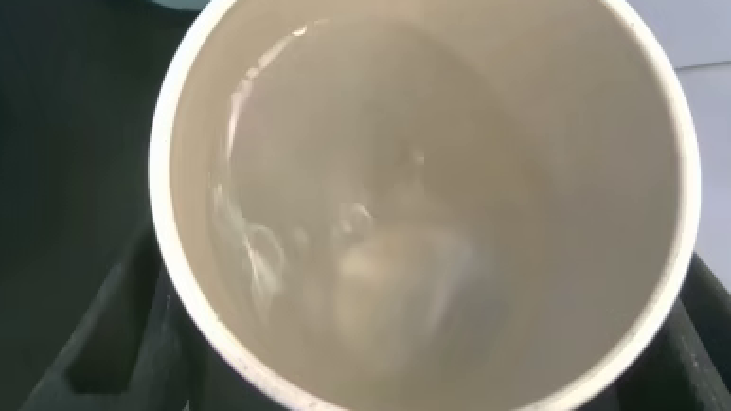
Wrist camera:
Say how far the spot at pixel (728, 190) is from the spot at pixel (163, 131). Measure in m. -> I'd say 0.438 m.
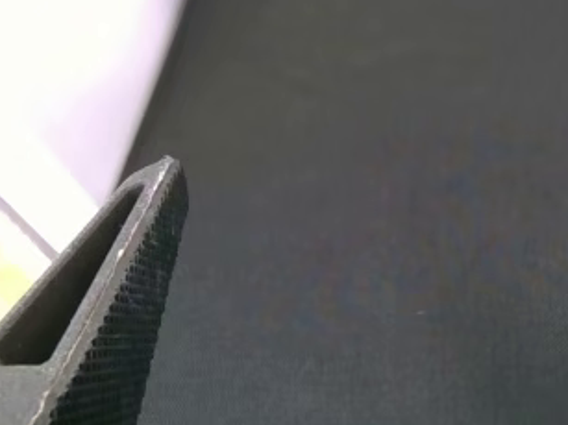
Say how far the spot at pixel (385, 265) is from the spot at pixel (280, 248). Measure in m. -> I'd say 0.077 m.
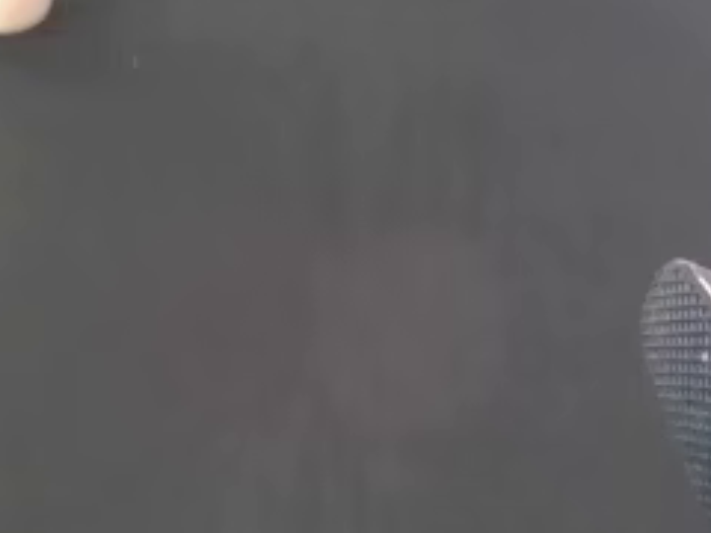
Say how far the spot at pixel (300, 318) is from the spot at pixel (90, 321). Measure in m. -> I'd say 0.087 m.
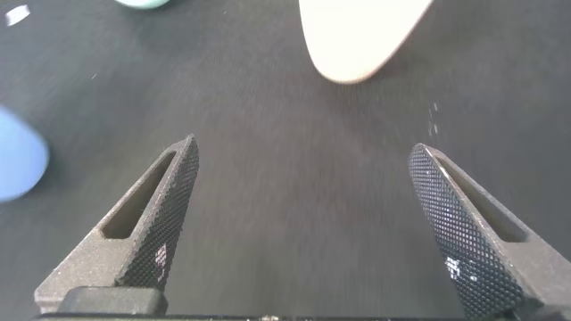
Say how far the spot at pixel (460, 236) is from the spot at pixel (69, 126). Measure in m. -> I'd say 0.257 m.
